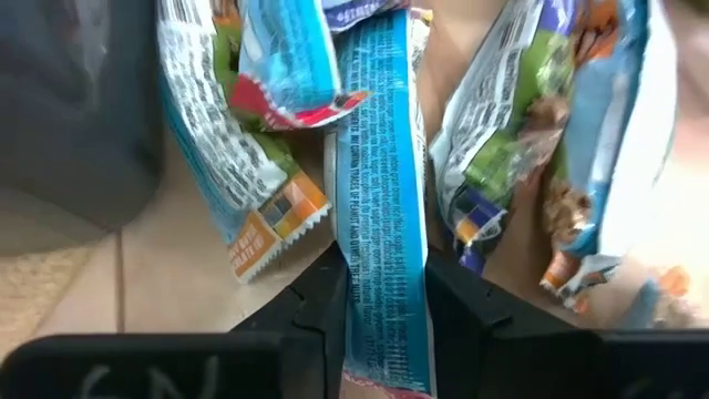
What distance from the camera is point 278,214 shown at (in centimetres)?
9.9

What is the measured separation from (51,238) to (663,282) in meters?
0.186

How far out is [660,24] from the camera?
0.121 m

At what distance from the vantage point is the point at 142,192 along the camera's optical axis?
4.45 inches

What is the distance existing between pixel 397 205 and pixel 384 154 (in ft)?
0.046

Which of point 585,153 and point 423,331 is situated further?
point 585,153

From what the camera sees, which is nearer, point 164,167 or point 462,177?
point 462,177

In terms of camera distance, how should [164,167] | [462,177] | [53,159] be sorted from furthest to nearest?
[164,167], [462,177], [53,159]

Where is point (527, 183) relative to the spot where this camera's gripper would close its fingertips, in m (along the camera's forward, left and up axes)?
(0.005, -0.045, 0.023)

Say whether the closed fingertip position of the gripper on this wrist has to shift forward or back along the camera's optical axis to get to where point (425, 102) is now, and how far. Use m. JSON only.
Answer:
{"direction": "forward", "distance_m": 0.032}

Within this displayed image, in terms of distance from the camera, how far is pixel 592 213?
0.321 feet

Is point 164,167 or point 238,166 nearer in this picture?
point 238,166

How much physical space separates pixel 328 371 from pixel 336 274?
0.075ft

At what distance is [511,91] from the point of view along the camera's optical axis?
0.119 meters

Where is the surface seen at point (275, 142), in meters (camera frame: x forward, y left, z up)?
(0.103, 0.022, 0.016)

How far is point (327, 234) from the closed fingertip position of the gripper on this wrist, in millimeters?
23

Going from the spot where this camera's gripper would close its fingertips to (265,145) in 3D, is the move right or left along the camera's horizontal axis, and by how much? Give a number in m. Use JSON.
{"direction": "left", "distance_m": 0.035}

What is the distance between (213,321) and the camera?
109mm

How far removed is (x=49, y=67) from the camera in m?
0.070

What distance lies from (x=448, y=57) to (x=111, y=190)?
131 mm

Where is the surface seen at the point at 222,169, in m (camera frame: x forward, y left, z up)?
(0.099, 0.036, 0.008)

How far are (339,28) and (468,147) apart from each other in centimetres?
5.2

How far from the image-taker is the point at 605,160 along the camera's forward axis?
0.104 metres

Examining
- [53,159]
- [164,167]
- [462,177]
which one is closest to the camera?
[53,159]

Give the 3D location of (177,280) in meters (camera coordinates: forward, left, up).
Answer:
(0.113, 0.055, -0.026)

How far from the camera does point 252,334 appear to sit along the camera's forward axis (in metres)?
0.037
